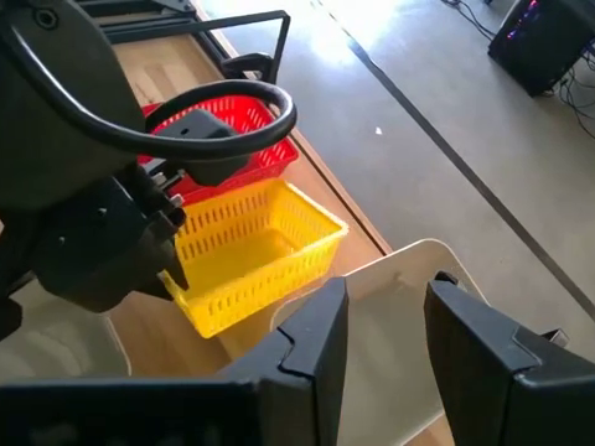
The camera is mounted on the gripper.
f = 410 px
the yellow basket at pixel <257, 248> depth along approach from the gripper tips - 0.31 metres
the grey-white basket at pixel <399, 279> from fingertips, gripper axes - 0.04 metres right, 0.16 metres down, 0.31 metres forward
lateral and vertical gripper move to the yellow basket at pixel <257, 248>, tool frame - 0.11 metres left, 0.13 metres down
